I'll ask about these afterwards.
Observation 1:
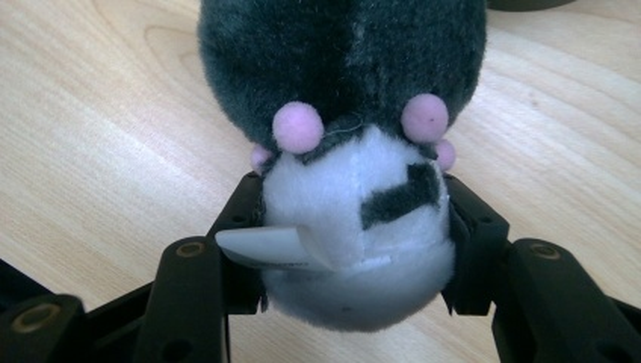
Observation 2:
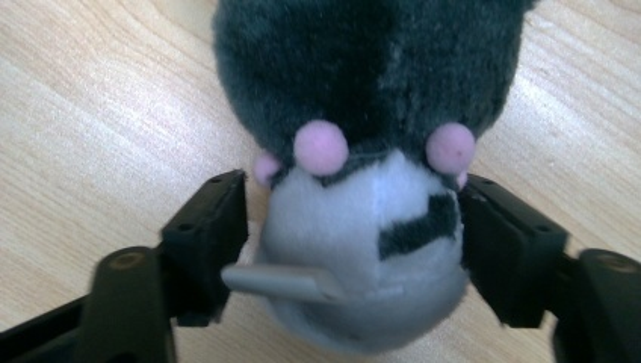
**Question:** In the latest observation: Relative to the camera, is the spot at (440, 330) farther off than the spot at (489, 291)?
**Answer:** Yep

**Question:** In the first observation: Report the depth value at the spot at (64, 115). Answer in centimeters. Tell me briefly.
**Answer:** The spot at (64, 115) sits about 16.2 centimeters away.

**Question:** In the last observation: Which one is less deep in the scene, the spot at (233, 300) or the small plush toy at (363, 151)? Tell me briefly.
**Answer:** The small plush toy at (363, 151), by the look of it.

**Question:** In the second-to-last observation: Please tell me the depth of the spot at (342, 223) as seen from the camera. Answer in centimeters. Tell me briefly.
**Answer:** Roughly 6.5 centimeters from the viewpoint.

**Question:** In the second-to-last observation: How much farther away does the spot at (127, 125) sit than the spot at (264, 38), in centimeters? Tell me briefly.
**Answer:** by 9.4 centimeters

